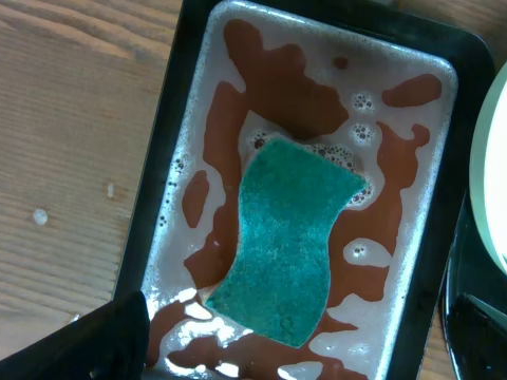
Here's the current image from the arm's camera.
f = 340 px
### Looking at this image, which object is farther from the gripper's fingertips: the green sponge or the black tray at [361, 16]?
the black tray

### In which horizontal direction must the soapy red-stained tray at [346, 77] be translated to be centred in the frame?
left

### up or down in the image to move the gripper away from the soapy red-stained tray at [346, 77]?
down

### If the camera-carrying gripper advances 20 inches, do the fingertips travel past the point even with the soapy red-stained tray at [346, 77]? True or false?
true

